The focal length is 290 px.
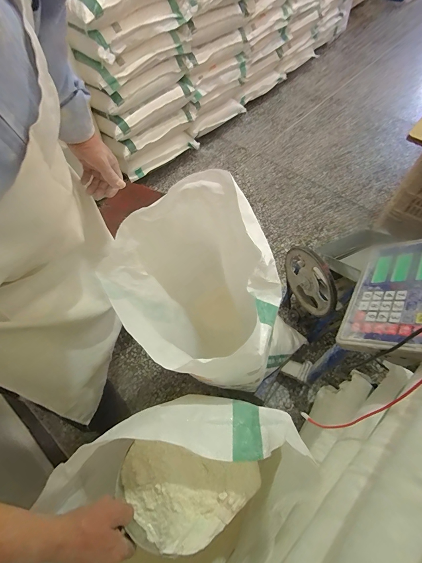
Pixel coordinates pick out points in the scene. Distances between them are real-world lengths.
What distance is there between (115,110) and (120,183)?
858 mm

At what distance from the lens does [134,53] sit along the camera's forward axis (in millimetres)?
1096

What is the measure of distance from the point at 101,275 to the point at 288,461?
433 millimetres

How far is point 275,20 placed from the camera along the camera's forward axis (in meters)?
1.652

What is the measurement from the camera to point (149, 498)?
0.428 meters

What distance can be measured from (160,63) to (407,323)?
1.340 metres

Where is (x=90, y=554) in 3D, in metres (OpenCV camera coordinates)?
(-0.142, 0.320, 0.337)

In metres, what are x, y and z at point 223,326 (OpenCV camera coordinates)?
(0.036, 0.136, 0.862)

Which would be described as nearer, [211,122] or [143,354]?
[143,354]

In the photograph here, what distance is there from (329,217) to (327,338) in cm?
64.8

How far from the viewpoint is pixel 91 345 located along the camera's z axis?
63.7 cm

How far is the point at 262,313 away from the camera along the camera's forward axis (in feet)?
1.573

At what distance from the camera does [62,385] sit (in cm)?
56.4

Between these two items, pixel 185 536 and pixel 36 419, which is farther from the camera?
pixel 36 419

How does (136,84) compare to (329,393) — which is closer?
(329,393)

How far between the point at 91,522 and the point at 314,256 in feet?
2.359

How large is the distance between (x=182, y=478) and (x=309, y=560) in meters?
0.188

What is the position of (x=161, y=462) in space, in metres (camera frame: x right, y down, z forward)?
(-0.075, 0.273, 0.433)

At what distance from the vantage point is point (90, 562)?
0.337m

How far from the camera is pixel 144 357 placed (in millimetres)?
1119

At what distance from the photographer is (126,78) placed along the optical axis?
1134 millimetres

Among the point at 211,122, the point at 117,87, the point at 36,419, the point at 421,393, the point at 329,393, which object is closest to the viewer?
the point at 421,393

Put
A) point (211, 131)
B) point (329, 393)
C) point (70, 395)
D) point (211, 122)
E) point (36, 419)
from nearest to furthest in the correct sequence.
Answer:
1. point (70, 395)
2. point (329, 393)
3. point (36, 419)
4. point (211, 122)
5. point (211, 131)
